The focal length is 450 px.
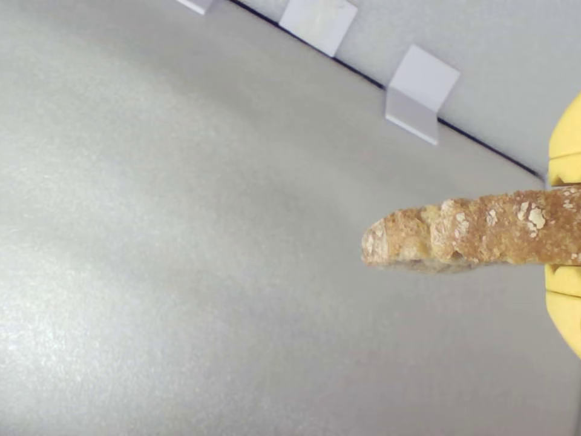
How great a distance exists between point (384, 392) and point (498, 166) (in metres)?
0.36

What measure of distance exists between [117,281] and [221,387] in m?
0.14

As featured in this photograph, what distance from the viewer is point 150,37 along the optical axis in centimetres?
51.7

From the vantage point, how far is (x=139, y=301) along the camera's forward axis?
44.0 centimetres

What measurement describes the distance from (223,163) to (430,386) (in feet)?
1.09

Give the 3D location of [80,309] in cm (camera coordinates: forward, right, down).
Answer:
(42.3, -19.2, 8.4)

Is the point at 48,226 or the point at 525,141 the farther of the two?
the point at 525,141

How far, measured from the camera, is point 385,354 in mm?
487

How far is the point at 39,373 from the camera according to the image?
1.288 feet

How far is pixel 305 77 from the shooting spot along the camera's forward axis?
22.49 inches

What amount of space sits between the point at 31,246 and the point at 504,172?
58.6cm

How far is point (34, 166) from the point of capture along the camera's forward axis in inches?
17.89

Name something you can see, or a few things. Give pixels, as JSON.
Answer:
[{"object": "bread", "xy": [501, 234]}]

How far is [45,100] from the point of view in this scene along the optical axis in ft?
1.54

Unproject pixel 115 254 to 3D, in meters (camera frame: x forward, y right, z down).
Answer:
(0.451, -0.171, 0.036)

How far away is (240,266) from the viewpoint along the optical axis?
1.566 feet

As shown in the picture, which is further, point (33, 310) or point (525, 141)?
point (525, 141)
